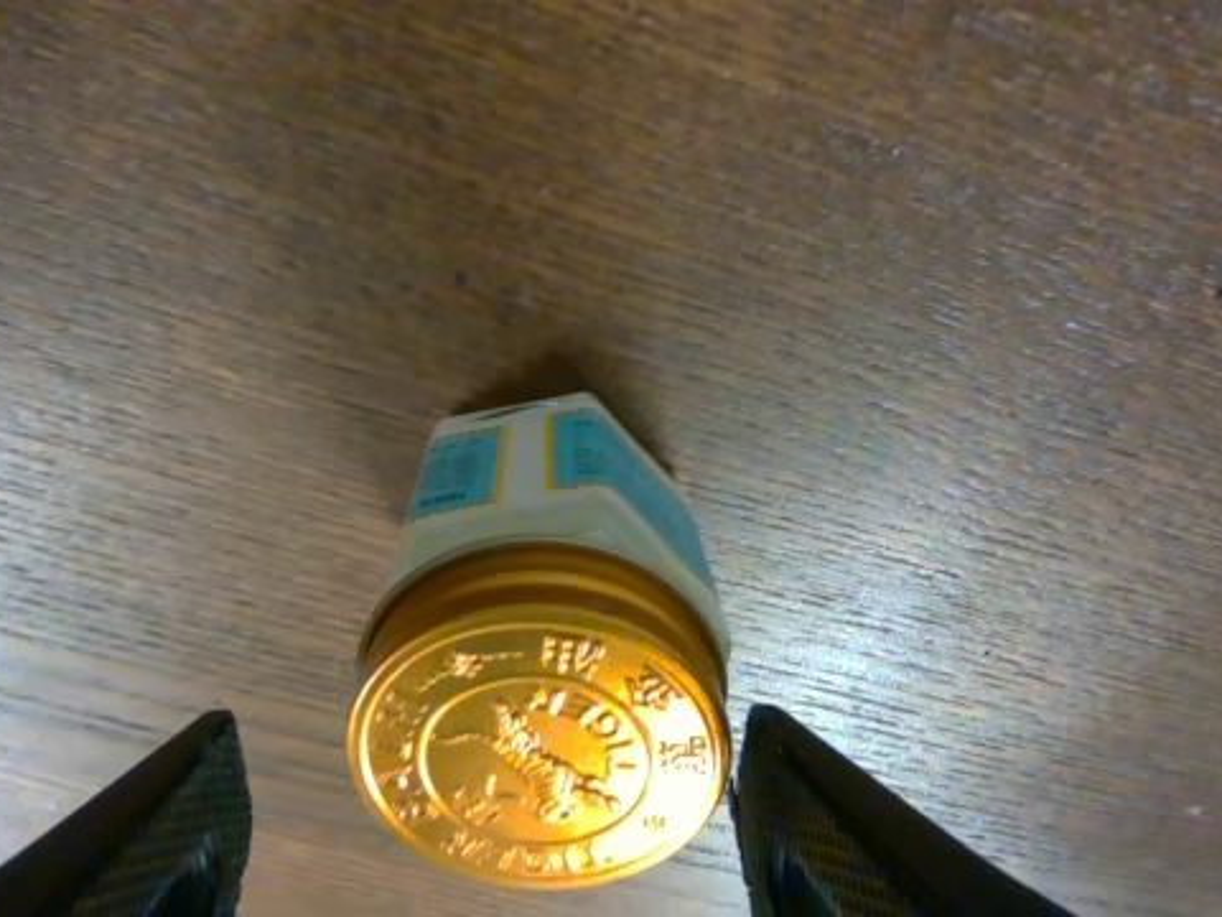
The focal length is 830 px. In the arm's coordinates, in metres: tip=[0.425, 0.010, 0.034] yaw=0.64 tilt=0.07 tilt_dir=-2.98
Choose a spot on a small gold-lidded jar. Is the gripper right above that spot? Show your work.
Small gold-lidded jar: pixel (538, 722)
Spot straight below the gripper: (489, 752)
Gap right in the image: about 0.005 m
Gap up in the image: about 0.015 m
Image right, in the arm's axes = (cos(yaw), sin(yaw)) = (cos(0.64), sin(0.64)) = (0.802, 0.597)
Image up, in the arm's axes = (-sin(yaw), cos(yaw)) = (-0.597, 0.802)
Move = gap right * image right + gap up * image up = 0.005 * (0.802, 0.597) + 0.015 * (-0.597, 0.802) = (-0.005, 0.015) m
Goal = tip + move = (0.425, 0.010) + (-0.005, 0.015) = (0.420, 0.025) m
Distance to move = sqrt((-0.005)^2 + 0.015^2) = 0.016 m
Lined up (within 0.02 m)? 0.016 < 0.02, so yes
